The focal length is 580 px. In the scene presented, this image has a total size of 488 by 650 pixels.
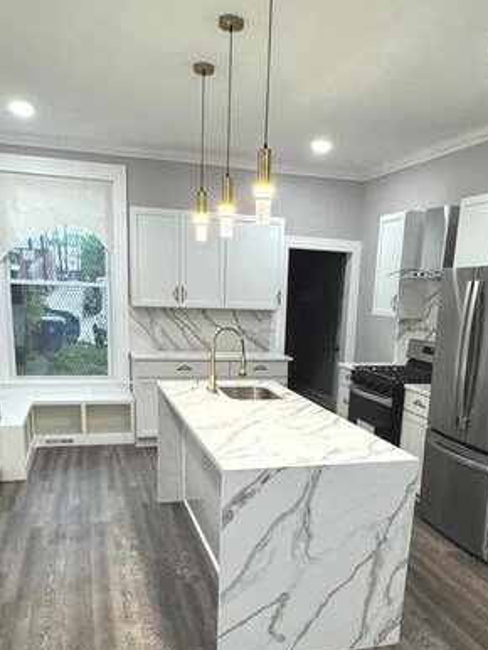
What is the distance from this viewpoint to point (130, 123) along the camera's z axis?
504cm

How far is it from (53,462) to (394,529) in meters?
3.55

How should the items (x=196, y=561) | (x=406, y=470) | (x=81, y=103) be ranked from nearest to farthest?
(x=406, y=470) → (x=196, y=561) → (x=81, y=103)

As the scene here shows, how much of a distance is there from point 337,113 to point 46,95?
203cm

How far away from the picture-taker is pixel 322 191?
643cm

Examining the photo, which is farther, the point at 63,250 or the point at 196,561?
the point at 63,250

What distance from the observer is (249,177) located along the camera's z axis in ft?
20.3

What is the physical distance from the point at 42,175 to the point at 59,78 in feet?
5.68

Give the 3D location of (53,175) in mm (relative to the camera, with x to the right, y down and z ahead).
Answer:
(-1711, -1247, 5683)

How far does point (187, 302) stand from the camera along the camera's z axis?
5.77 meters

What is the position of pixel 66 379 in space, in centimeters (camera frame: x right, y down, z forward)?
(-175, 61, 584)

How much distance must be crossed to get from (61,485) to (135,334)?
186 cm

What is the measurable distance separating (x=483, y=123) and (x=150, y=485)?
368 cm

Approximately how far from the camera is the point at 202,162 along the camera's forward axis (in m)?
5.72

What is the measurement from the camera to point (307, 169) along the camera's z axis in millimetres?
6301

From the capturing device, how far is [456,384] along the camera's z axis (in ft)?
11.8

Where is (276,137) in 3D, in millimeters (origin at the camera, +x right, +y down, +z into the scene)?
(290, -1475, 5223)

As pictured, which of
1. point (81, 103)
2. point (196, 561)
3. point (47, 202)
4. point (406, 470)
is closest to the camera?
point (406, 470)

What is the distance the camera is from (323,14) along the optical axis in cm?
299

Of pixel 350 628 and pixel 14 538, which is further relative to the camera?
pixel 14 538

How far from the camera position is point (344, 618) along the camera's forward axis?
2.37 metres

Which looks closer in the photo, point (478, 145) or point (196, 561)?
point (196, 561)

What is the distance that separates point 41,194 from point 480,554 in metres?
4.77
